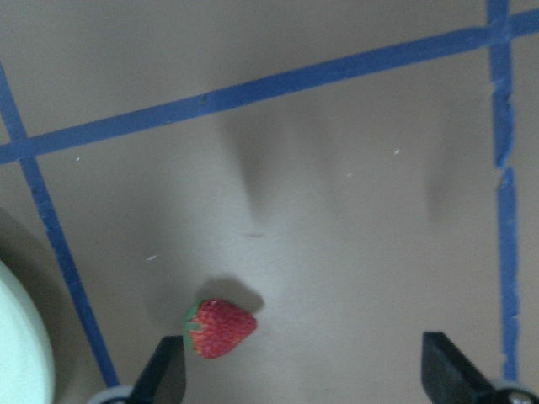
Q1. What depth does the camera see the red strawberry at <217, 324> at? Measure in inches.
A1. It's roughly 7.8 in from the lens.

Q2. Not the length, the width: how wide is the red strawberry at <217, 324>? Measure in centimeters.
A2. I'd say 3.0 cm.

